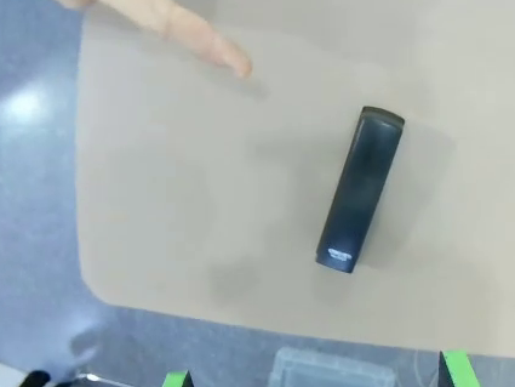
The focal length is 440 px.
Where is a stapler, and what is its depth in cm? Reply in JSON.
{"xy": [359, 188], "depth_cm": 28.7}
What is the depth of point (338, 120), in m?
0.321
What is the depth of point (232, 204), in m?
0.353
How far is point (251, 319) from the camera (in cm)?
37.7
